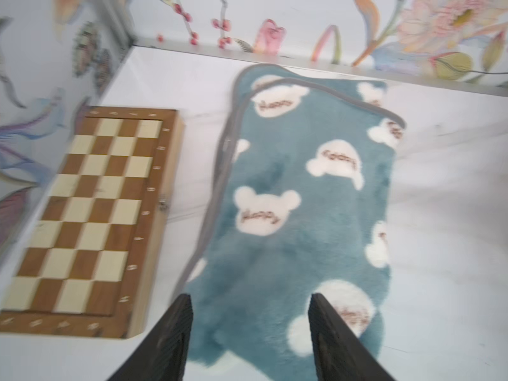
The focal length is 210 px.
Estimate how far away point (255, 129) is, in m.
0.26
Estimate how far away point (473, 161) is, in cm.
28.6
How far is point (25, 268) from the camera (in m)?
0.20
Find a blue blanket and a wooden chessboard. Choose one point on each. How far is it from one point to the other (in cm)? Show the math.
Blue blanket: pixel (312, 177), depth ≈ 22.8 cm
Wooden chessboard: pixel (80, 290), depth ≈ 19.8 cm
Gap across the image ≈ 24.5 cm
Depth gap = 22.8 − 19.8 = 3.0 cm
Total distance = √(gap across the image² + depth gap²) = √(24.5² + 3.0²) = 24.7 cm
